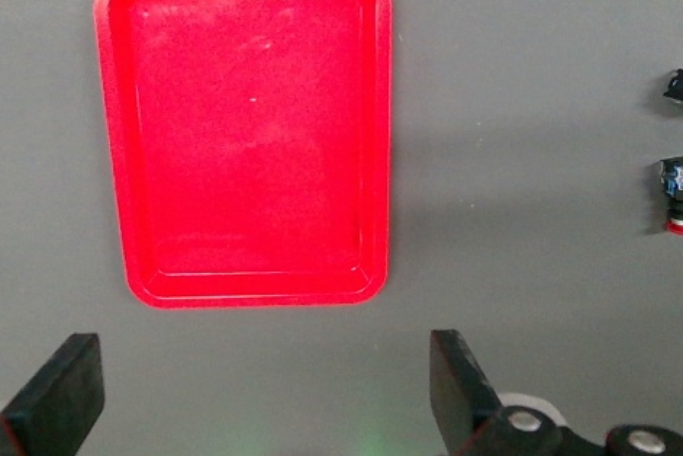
The left-right offset of the red tray at (247, 137) with respect to the end effector is 0.05 meters left.
Looking through the wrist camera, the vertical separation between the gripper's forward line and the red tray at (247, 137) is 0.05 meters up.
In this image, the depth of the red tray at (247, 137) is roughly 0.56 meters.
